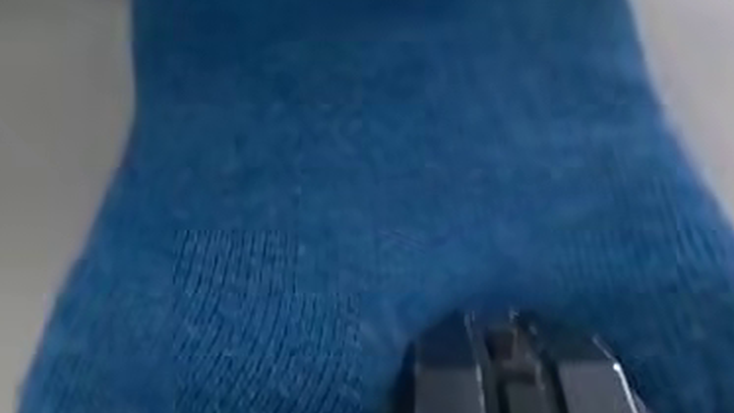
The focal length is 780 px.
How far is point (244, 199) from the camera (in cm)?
10.5
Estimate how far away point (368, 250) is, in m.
0.103
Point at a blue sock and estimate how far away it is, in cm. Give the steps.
Location: (400, 124)
Endpoints: (33, 370), (670, 131)
Apparent size = sqrt((670 - 33)**2 + (370 - 131)**2) = 680 px
Actual size ~ 9.2 cm
Distance from the camera = focal length * actual size / apparent size = 780 * 9.2 / 680 = 10.6 cm
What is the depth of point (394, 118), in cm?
11.5
